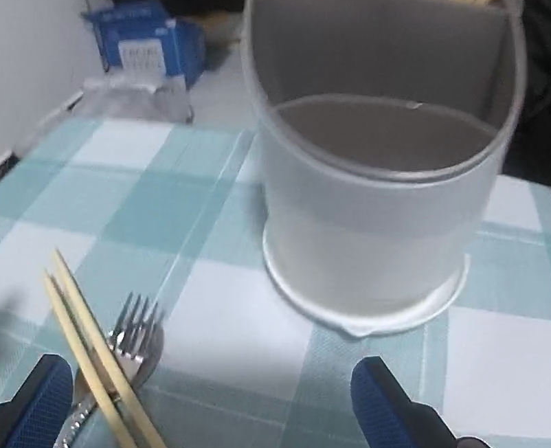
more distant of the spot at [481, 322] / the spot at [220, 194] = The spot at [220, 194]
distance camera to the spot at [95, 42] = 97.2 cm
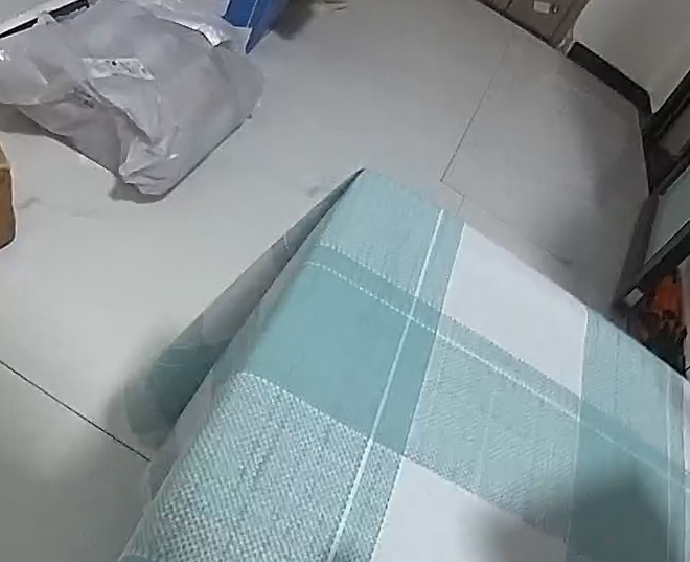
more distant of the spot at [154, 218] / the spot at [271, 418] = The spot at [154, 218]
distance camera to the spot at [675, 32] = 169.0 cm
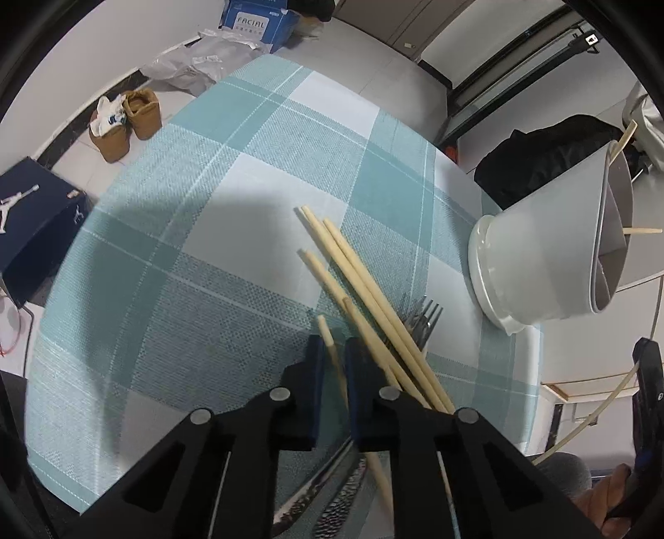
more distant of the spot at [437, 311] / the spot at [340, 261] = The spot at [437, 311]
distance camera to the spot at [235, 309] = 9.2 cm
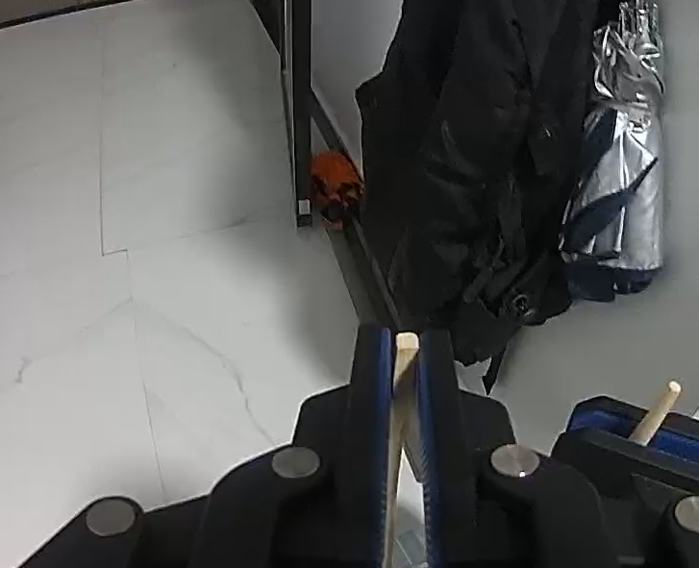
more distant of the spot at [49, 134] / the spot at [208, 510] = The spot at [49, 134]
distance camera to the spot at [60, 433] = 68.2 cm
